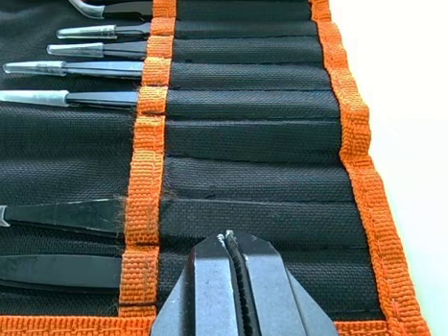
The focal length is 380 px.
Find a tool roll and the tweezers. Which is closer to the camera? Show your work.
Tool roll: pixel (244, 135), depth ≈ 12.4 cm
Tweezers: pixel (135, 51), depth ≈ 15.2 cm
Compare the depths: 12.4 < 15.2
Answer: tool roll
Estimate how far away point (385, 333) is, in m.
0.096
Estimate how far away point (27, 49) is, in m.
0.158
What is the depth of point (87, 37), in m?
0.161
